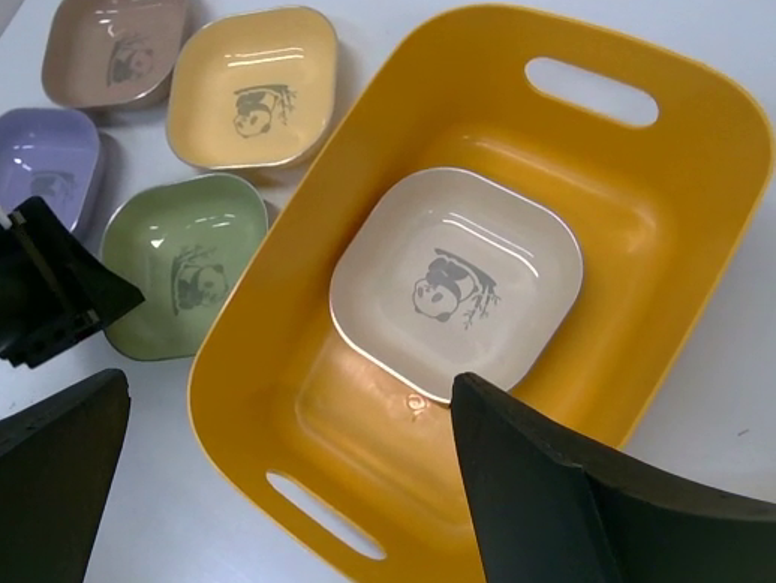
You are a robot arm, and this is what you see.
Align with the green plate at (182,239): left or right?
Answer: left
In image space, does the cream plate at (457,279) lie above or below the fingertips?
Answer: above
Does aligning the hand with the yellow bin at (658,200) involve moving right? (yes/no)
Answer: yes
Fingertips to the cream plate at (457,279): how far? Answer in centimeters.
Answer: 28.4 centimeters
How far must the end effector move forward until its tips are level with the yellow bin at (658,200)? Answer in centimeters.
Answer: 22.0 centimeters
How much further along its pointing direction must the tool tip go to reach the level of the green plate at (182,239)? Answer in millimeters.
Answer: 279 millimeters
